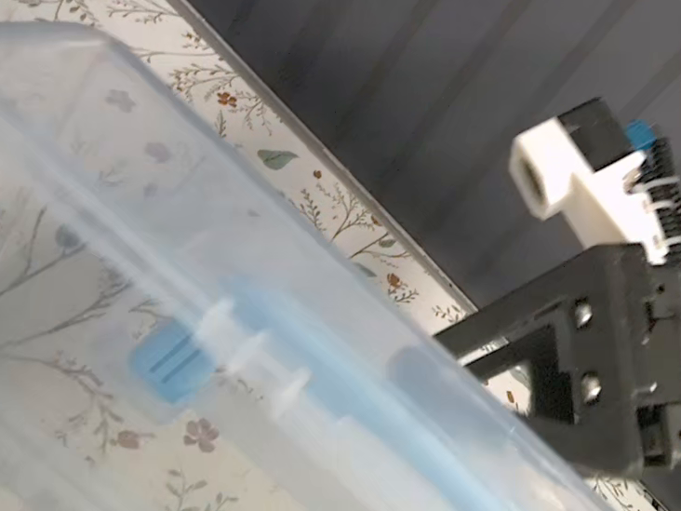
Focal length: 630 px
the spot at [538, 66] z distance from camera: 0.456 meters
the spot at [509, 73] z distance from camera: 0.472 meters
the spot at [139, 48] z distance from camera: 0.498 meters
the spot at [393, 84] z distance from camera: 0.538 meters
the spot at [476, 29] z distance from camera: 0.474 meters
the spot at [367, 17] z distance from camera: 0.527 meters
